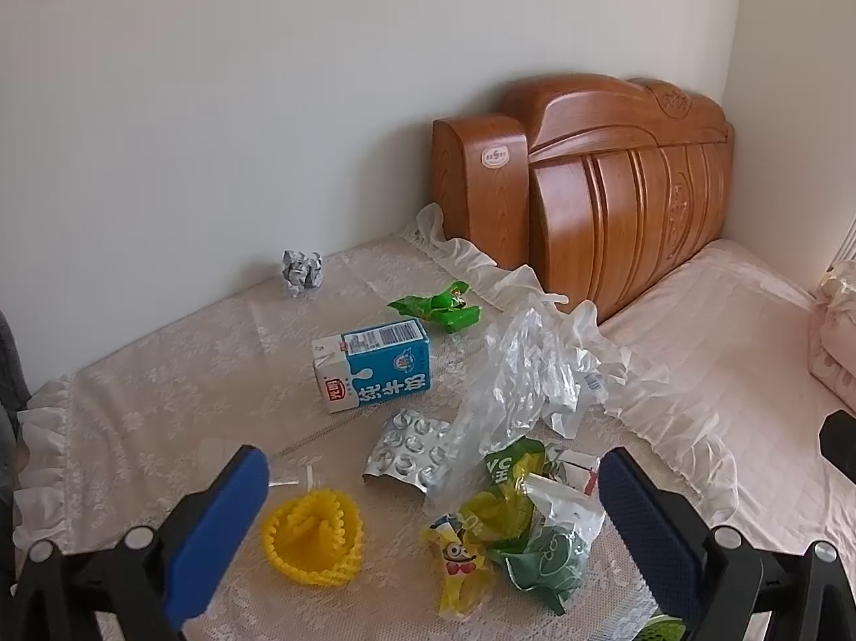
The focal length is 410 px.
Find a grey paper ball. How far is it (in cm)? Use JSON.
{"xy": [301, 272], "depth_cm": 52.4}
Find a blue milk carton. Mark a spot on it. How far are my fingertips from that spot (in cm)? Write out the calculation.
Where the fingertips would meet: at (432, 450), depth ≈ 13.1 cm
Blue milk carton: at (373, 365), depth ≈ 36.8 cm
Forward = object depth − fingertip depth = 36.8 − 13.1 = 23.7 cm
Right of the fingertips ≈ -5.4 cm
Down from the fingertips ≈ -1.5 cm
Straight-line distance = √(forward² + right² + down²) = √(23.7² + (-5.4)² + (-1.5)²) = 24.4 cm
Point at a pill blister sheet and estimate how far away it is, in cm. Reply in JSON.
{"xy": [408, 448], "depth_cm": 33.2}
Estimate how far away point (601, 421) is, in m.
0.390
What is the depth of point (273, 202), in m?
0.509
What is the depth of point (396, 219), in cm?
64.8
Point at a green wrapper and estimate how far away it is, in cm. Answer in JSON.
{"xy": [437, 306], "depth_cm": 45.3}
